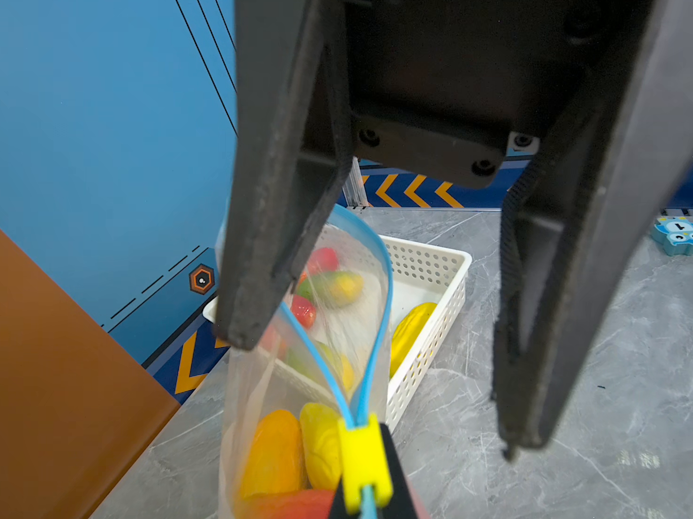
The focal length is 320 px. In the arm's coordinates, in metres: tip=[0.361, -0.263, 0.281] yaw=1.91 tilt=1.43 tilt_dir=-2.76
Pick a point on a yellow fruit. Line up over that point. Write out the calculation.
Yellow fruit: at (409, 327)
Where the gripper would land: below the picture
Error right in the picture ~ -0.005 m
Error up in the picture ~ 0.239 m
Picture right, in the arm's axes = (cos(yaw), sin(yaw)) = (cos(1.91), sin(1.91)) = (-0.333, 0.943)
Picture up, in the arm's axes = (-sin(yaw), cos(yaw)) = (-0.943, -0.333)
Move = error right * picture right + error up * picture up = -0.005 * (-0.333, 0.943) + 0.239 * (-0.943, -0.333) = (-0.224, -0.084) m
Goal = tip + move = (0.361, -0.263) + (-0.224, -0.084) = (0.137, -0.347) m
Length of the move = sqrt((-0.224)**2 + (-0.084)**2) = 0.239 m
Already lined up (within 0.02 m)? 0.239 >= 0.02, so no
